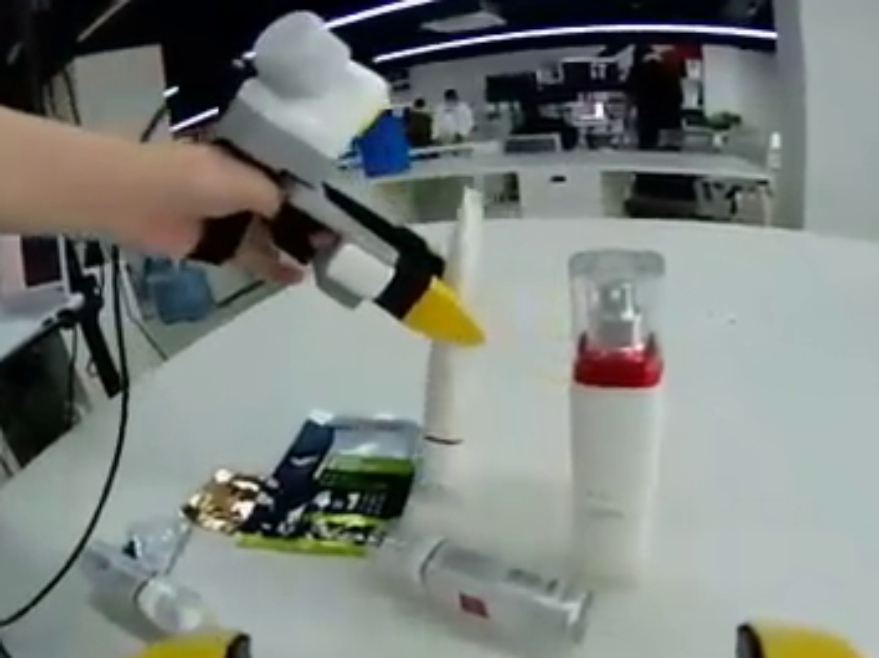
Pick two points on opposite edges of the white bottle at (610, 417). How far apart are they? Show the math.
Physical size ≈ 3.8 cm
Endpoints: (572, 417), (661, 417)
Size in the image = 661 - 572 = 89 px
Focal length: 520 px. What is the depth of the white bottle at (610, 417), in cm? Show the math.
Depth = focal length * physical size / size in the image = 520 * 3.8 / 89 = 22.2 cm
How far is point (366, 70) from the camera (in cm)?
21.3
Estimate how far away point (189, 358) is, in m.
0.619
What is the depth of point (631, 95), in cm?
349.0
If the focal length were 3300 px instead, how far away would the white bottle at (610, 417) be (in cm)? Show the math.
Depth = focal length * physical size / size in the image = 3300 * 3.8 / 89 = 140.9 cm
